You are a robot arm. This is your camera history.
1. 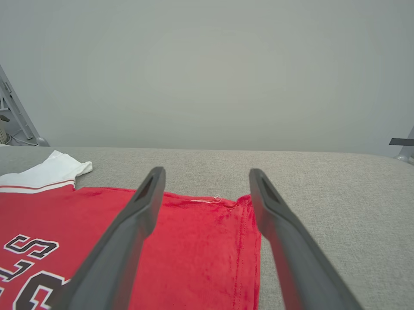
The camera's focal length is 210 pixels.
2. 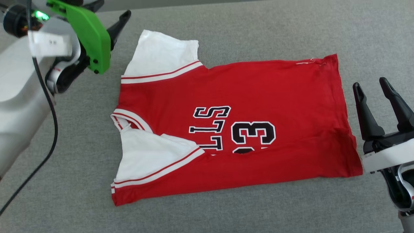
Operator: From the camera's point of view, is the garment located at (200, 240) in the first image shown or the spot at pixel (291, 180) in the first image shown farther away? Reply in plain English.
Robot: The spot at pixel (291, 180) in the first image shown is more distant.
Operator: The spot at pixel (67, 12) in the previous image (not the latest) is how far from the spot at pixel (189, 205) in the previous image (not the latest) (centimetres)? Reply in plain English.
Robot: My estimate is 58.0cm.
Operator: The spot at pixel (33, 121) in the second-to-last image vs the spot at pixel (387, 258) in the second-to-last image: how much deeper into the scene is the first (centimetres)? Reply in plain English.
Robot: by 53.3cm
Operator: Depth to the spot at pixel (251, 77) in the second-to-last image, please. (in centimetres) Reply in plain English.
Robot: 51.5cm.
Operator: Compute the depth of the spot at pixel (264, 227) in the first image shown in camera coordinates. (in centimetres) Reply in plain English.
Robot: It's roughly 8.6cm from the lens.
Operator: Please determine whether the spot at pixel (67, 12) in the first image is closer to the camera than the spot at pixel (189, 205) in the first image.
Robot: No
